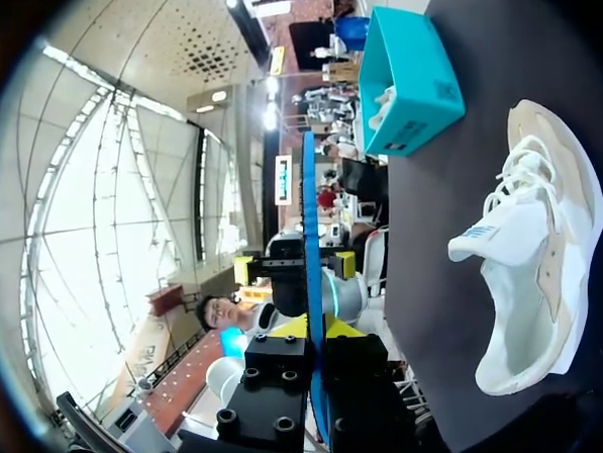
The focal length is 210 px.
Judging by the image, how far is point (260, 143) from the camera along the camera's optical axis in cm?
683.6

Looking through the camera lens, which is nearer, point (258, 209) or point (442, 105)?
point (442, 105)

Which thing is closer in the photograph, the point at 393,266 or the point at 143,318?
the point at 393,266

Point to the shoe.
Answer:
[535, 251]

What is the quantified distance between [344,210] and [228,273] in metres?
5.166

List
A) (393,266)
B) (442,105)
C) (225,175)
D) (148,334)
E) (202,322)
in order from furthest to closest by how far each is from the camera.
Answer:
(225,175)
(148,334)
(202,322)
(393,266)
(442,105)

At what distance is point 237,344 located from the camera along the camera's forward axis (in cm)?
131.1

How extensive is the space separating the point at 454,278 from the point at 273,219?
7.385 m

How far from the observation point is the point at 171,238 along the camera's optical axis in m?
5.034

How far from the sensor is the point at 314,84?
5.228 m

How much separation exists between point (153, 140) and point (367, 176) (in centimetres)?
537.8

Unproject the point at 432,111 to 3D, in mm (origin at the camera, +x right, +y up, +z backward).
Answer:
(230, 211, -288)

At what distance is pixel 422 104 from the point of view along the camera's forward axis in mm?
273

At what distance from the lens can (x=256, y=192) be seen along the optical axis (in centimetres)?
734.5

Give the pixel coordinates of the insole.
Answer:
[310,241]

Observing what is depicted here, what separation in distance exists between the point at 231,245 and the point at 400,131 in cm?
738.0

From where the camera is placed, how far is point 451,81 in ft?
0.819

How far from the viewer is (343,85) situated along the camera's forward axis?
3995 millimetres

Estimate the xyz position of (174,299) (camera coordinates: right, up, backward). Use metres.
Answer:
(-3.334, -1.831, -4.565)
